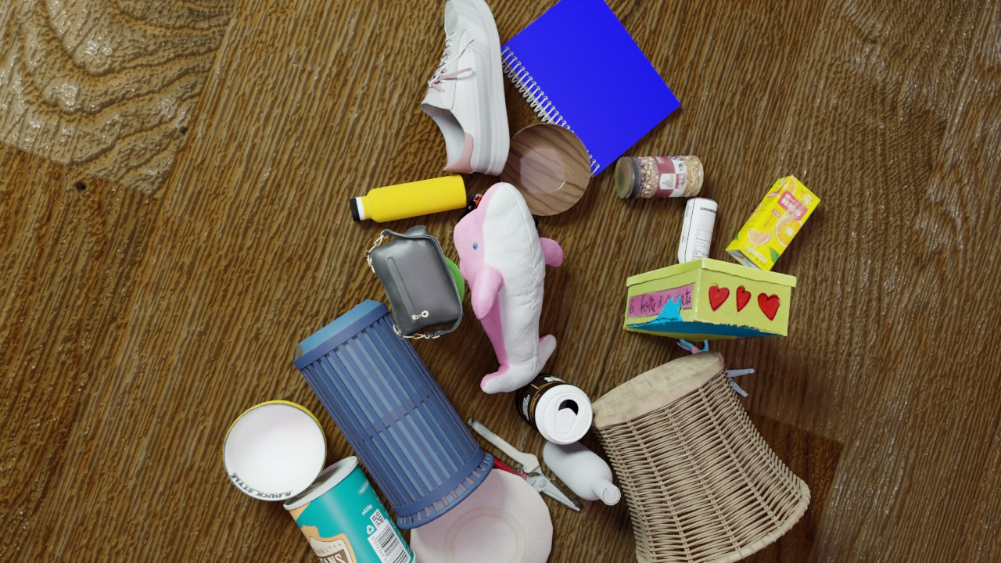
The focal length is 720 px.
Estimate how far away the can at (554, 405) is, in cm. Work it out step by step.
Edge pixels: (528, 384), (584, 436)
True size ~ 9.7 cm
Size in pixels = sqrt((584 - 528)**2 + (436 - 384)**2) = 76 px
Depth = focal length * true size / size in pixels = 720 * 9.7 / 76 = 91.9 cm
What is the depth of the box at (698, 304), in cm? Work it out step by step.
Edge pixels: (626, 293), (790, 307)
True size ~ 20.4 cm
Size in pixels = sqrt((790 - 626)**2 + (307 - 293)**2) = 165 px
Depth = focal length * true size / size in pixels = 720 * 20.4 / 165 = 89.0 cm
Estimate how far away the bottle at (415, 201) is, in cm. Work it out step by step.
Edge pixels: (351, 210), (465, 189)
True size ~ 14.7 cm
Size in pixels = sqrt((465 - 351)**2 + (210 - 189)**2) = 116 px
Depth = focal length * true size / size in pixels = 720 * 14.7 / 116 = 91.2 cm
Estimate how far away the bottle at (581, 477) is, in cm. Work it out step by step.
Edge pixels: (547, 442), (616, 503)
True size ~ 11.3 cm
Size in pixels = sqrt((616 - 547)**2 + (503 - 442)**2) = 92 px
Depth = focal length * true size / size in pixels = 720 * 11.3 / 92 = 88.4 cm
